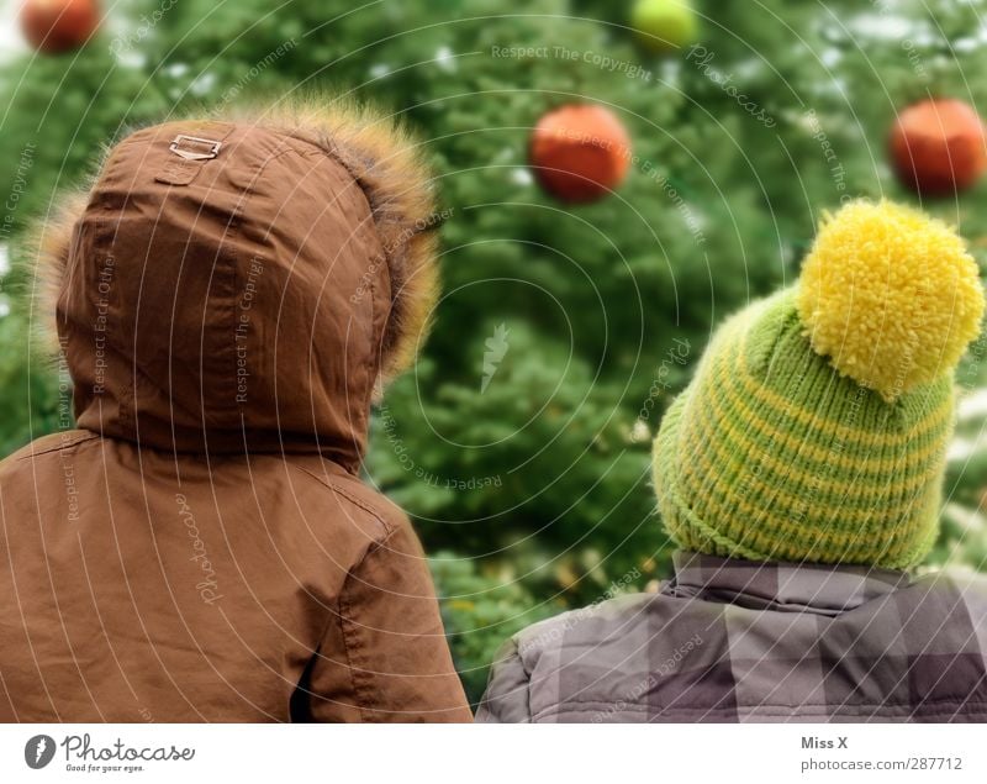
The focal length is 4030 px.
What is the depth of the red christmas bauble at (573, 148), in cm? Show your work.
Edge pixels: (527, 153), (632, 153)
Real span ~ 7.9 cm
Span in pixels = 632 - 527 = 105 px
Depth = focal length * real span / span in pixels = 4030 * 7.9 / 105 = 303.2 cm
